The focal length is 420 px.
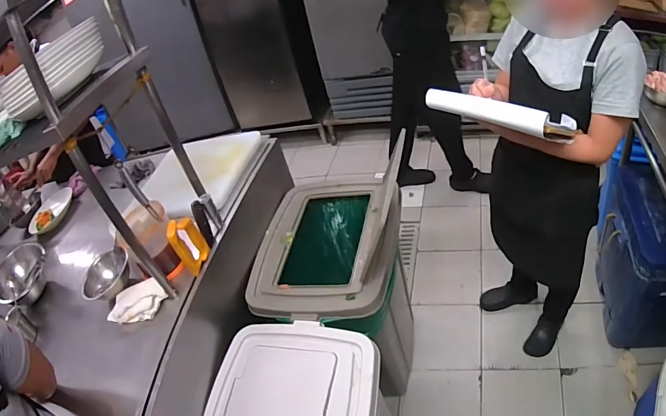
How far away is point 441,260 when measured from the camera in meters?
1.983

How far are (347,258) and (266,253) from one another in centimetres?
35.7

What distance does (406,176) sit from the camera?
2367 mm

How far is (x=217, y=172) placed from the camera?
3.960ft

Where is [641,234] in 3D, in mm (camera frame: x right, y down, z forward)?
(950, 58, 1047)

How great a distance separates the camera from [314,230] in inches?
58.55

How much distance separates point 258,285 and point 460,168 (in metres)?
1.457

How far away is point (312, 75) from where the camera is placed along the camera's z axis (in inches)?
107.62

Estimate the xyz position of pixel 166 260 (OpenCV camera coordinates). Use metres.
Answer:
(-0.433, 0.116, 1.010)

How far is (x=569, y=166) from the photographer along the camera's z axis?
0.869 meters

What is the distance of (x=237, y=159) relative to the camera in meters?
1.271

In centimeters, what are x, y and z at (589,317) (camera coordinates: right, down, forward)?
(107.9, 45.6, 149.7)

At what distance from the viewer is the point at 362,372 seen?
0.851 meters

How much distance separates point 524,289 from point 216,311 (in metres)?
1.222

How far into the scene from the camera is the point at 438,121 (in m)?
2.029

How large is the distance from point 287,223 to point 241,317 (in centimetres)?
35.9
